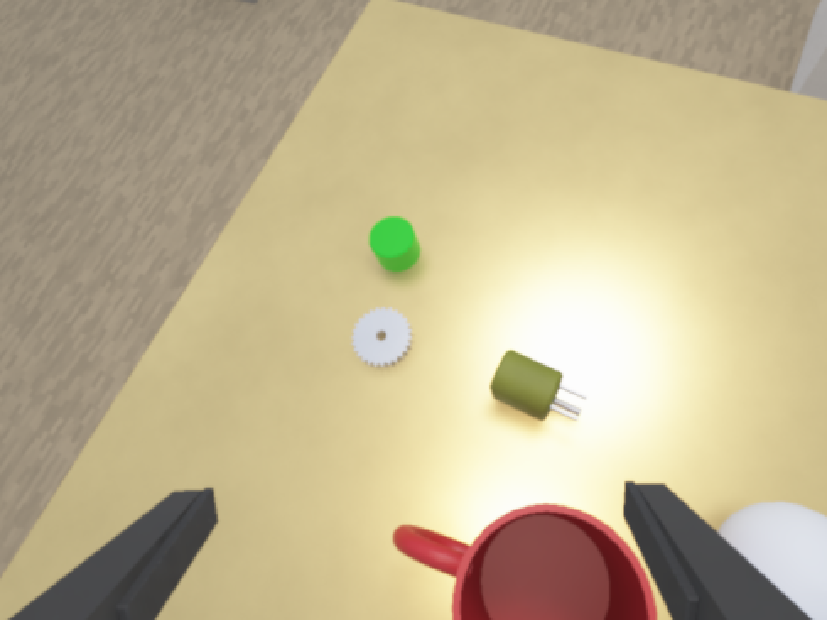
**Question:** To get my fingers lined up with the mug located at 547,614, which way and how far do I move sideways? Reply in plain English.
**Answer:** Taken left-right from the claw, the mug located at 547,614 is located 5.7 cm right.

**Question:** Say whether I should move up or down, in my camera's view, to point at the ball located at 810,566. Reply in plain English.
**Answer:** Judging by the wrist camera, the tool tip reaches alignment with the ball located at 810,566 by moving down.

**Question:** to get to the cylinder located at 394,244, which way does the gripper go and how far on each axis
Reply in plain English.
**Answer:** In the tool frame, the cylinder located at 394,244 is offset from the fingertips by 2.8 cm left, 3.1 cm up and 22.7 cm forward.

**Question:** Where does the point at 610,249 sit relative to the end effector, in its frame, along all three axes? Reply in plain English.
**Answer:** The fingertips will meet the point at 610,249 after a gripper-frame move of 11.0 cm right, 2.7 cm up and 23.1 cm forward.

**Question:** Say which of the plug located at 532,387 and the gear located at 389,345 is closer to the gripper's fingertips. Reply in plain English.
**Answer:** Of the two candidates, the plug located at 532,387 and the gear located at 389,345, the one nearest the TCP is the plug.

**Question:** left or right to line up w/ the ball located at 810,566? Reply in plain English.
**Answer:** The ball located at 810,566 lies to the gripper's right.

